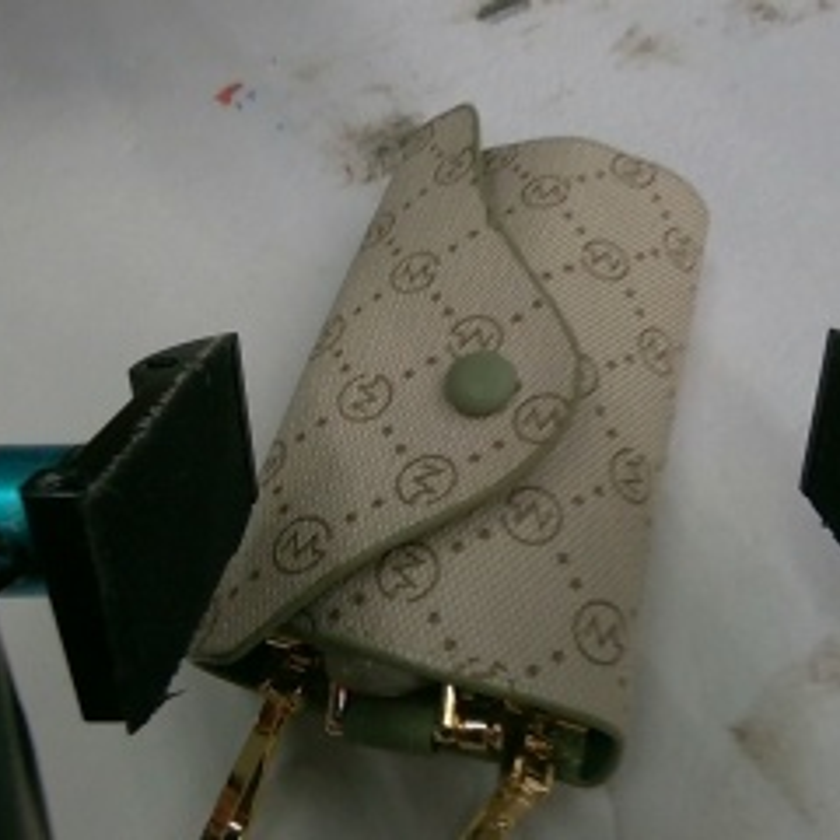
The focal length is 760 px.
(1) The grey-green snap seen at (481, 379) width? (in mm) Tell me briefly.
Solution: The grey-green snap seen at (481, 379) is approximately 10 millimeters in width.
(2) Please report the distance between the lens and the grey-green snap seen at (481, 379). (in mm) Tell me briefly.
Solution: From the lens, the grey-green snap seen at (481, 379) is about 109 millimeters away.
